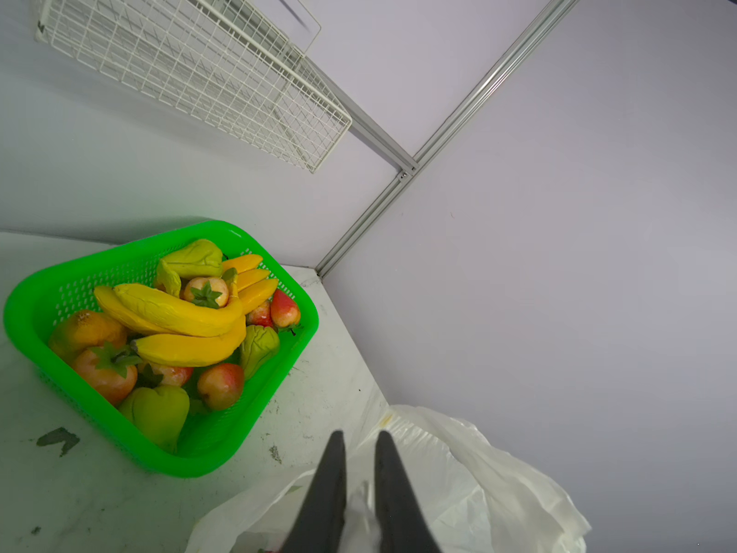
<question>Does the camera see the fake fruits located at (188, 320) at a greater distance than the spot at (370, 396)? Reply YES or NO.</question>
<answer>NO</answer>
